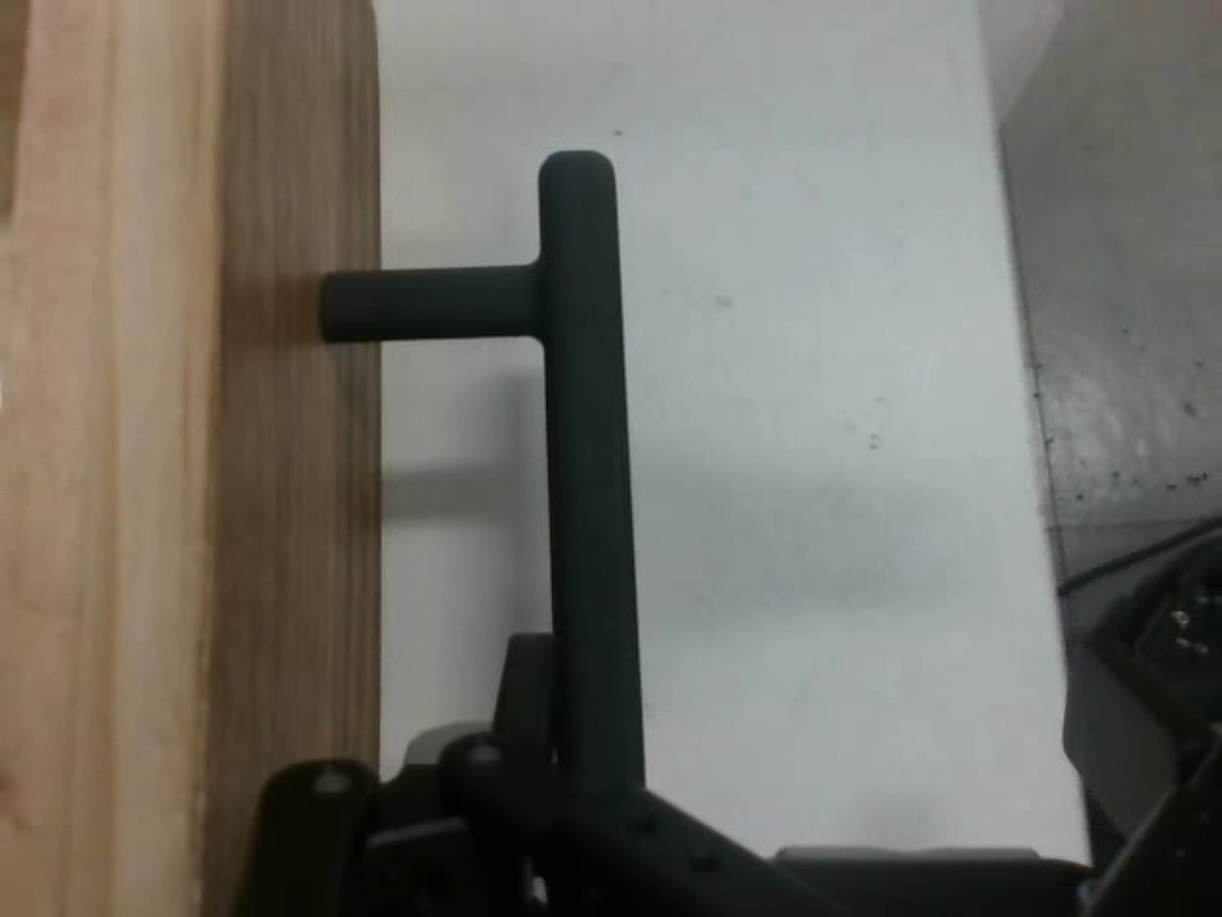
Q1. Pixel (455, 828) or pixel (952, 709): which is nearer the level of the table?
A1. Pixel (952, 709)

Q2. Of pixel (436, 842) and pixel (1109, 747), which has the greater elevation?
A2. Pixel (436, 842)

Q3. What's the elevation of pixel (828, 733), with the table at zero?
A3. 0.0 in

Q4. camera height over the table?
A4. 10.8 in

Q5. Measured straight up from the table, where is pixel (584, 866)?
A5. 6.3 in

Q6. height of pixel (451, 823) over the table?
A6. 5.8 in

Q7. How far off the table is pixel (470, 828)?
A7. 5.8 in

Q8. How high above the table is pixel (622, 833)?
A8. 6.4 in

